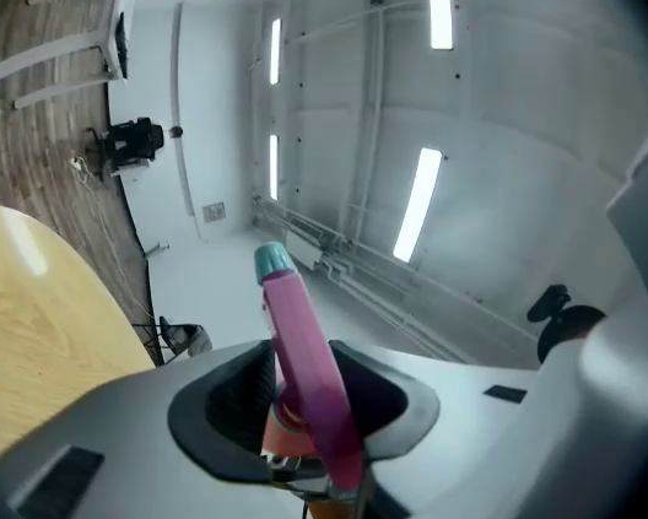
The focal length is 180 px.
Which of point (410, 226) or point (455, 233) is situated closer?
point (410, 226)

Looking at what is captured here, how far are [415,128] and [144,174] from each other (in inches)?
207.24

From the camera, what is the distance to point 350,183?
2.990m

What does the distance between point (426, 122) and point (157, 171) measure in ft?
17.009

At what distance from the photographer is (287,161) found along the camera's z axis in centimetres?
368.2

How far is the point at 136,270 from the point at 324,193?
4156mm

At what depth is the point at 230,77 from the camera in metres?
2.814

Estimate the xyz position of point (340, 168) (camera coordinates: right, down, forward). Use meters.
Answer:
(0.334, -1.669, 3.185)

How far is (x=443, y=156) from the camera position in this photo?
2.132 metres

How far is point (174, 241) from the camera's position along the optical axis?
3.850 m

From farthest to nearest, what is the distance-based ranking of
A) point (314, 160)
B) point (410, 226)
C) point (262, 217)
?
point (262, 217) → point (314, 160) → point (410, 226)

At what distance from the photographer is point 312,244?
3524 millimetres

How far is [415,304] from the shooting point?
129.27 inches

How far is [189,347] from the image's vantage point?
5.829 ft

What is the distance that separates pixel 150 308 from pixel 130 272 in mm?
748

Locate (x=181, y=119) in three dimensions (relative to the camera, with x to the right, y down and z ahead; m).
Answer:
(-3.050, -3.037, 2.647)

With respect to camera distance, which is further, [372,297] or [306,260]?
[306,260]

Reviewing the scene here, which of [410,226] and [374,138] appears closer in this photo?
[410,226]

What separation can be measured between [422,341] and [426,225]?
1.701m

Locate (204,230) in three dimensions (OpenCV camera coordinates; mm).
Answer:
(-3195, -758, 4298)

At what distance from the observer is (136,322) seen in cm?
178.6

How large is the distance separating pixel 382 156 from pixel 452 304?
2695 mm

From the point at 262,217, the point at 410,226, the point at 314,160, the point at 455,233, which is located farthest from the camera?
the point at 262,217
